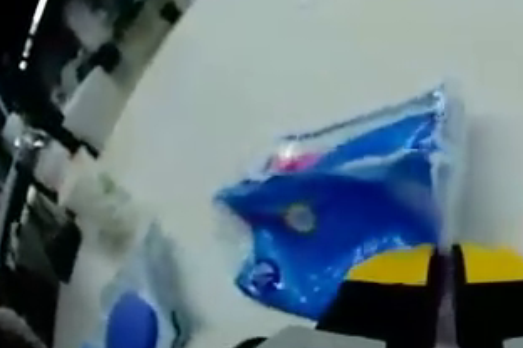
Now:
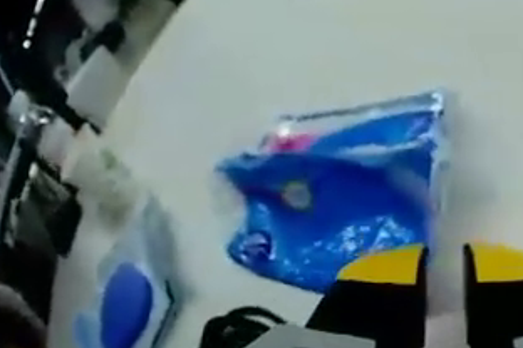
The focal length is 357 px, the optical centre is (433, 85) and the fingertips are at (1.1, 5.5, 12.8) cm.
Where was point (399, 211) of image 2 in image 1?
[405, 227]
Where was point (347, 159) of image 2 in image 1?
[345, 175]
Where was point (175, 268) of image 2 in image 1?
[180, 296]
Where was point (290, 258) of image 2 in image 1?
[299, 286]
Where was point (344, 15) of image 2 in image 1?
[345, 28]
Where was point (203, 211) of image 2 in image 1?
[206, 237]
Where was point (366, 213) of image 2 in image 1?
[371, 232]
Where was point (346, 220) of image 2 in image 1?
[352, 241]
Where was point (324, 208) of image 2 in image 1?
[329, 229]
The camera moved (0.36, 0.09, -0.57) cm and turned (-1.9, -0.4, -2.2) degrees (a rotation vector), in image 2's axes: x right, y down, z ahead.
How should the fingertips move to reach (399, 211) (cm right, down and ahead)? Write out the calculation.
Same point in image 1: (405, 227)
Lens distortion: small
Without the rotation = (405, 227) rotated by (1.9, 0.4, 2.2) degrees = (403, 212)
Disparity in x = 403 - 399 = 4 px, too small to triangulate
Estimated depth ≈ 14.1 cm
Right of the camera ≈ -1.4 cm
Down from the camera ≈ 5.3 cm
From the fingertips = (right, down, depth) - fingertips = (-1.4, 5.3, 14.1) - (1.1, 5.5, 12.8) = (-2.5, -0.2, 1.3) cm
Between the fingers? maybe
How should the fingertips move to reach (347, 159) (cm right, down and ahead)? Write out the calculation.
Same point in image 1: (345, 175)
Lens distortion: small
Without the rotation = (345, 175) rotated by (1.9, 0.4, 2.2) degrees = (345, 159)
Disparity in x = 345 - 347 = -2 px, too small to triangulate
Estimated depth ≈ 15.0 cm
Right of the camera ≈ -3.7 cm
Down from the camera ≈ 3.3 cm
From the fingertips = (right, down, depth) - fingertips = (-3.7, 3.3, 15.0) - (1.1, 5.5, 12.8) = (-4.8, -2.2, 2.2) cm
Between the fingers? no
